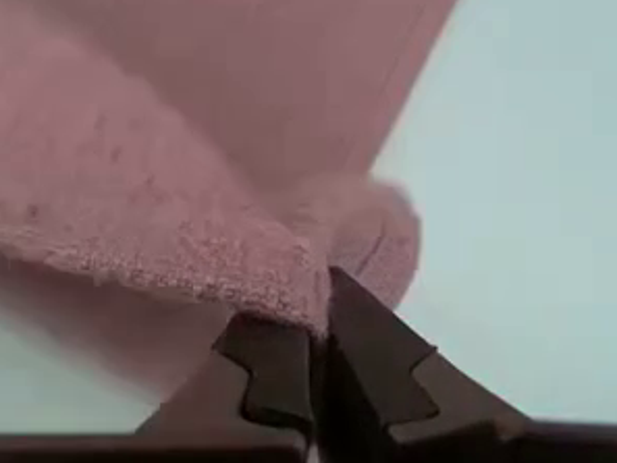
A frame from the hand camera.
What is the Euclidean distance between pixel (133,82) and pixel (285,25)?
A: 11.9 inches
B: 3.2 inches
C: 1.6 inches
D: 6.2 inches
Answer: B
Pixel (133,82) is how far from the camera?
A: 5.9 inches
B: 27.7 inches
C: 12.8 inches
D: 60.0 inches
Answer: C
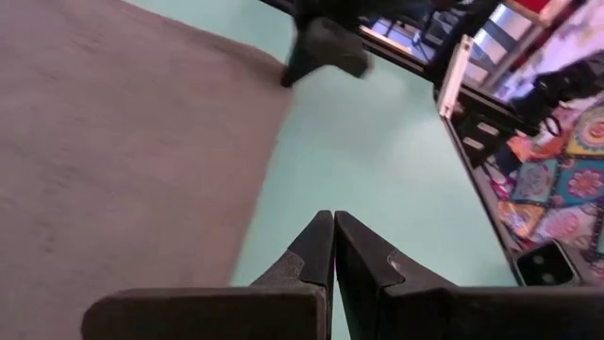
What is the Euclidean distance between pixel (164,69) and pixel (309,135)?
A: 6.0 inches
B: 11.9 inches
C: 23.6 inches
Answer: A
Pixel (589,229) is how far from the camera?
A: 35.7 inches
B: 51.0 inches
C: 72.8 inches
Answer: C
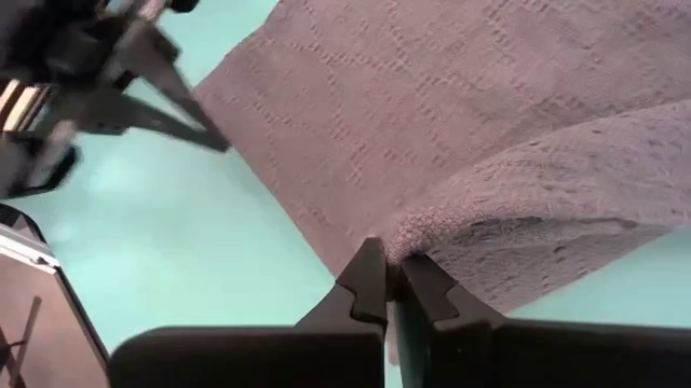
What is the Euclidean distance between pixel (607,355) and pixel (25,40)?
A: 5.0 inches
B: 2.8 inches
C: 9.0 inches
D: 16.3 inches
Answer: C
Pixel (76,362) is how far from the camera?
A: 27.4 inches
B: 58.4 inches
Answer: B
